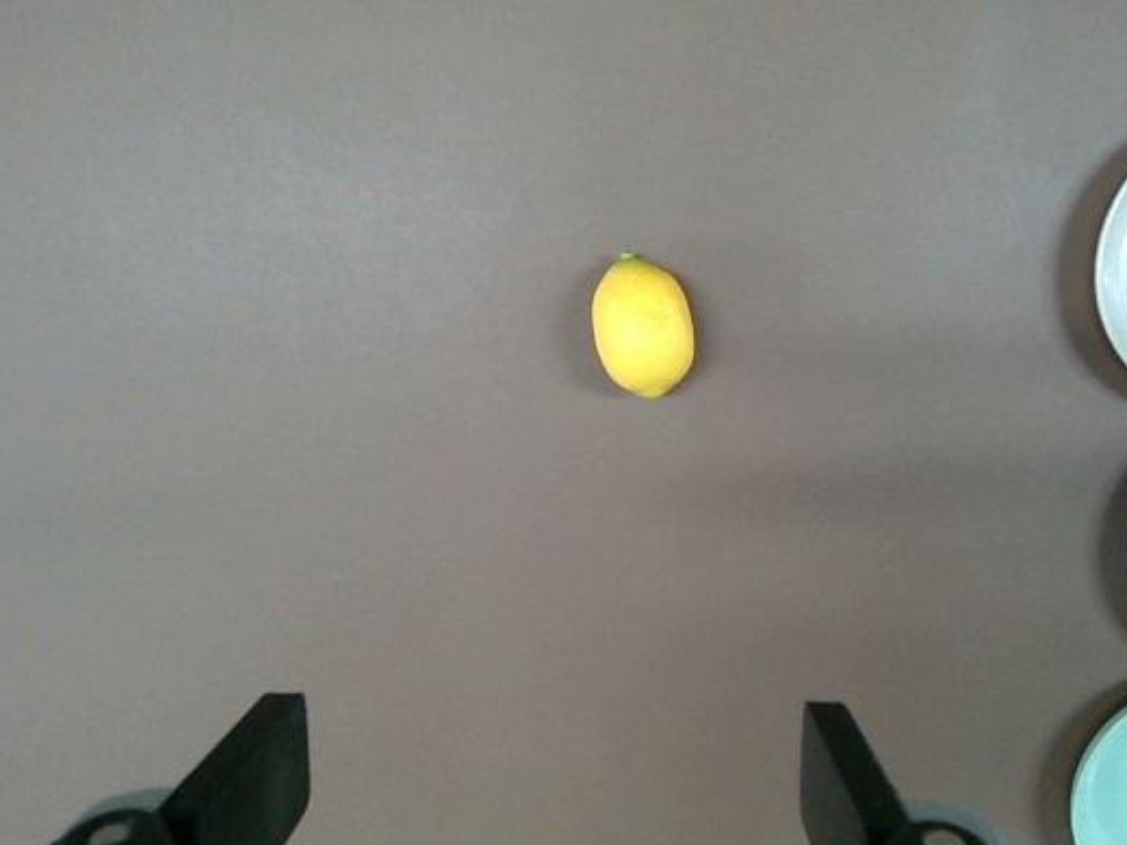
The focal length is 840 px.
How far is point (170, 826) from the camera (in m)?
0.12
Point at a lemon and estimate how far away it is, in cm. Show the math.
Location: (642, 323)
Opposite edges: (642, 258), (642, 395)
Apparent size = 395 − 258 = 137 px
Real size ≈ 8.5 cm
Distance = focal length × real size ÷ apparent size = 840 × 8.5 ÷ 137 = 52.1 cm
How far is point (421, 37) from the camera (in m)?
0.54
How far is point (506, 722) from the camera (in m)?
0.62
